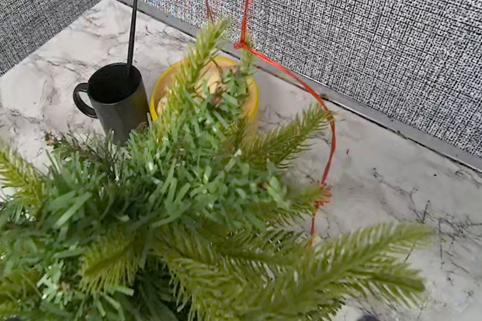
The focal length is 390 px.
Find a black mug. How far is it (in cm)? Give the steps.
Position in the image: (114, 87)
Edge pixels: (95, 118), (142, 81)
Apparent size = √((142 − 95)² + (118 − 81)²) = 60 px
True size ≈ 8.7 cm
Distance from the camera = focal length × true size / apparent size = 390 × 8.7 / 60 = 56.5 cm
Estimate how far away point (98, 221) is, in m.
0.149
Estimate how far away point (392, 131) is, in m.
0.585
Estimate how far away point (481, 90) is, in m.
0.481
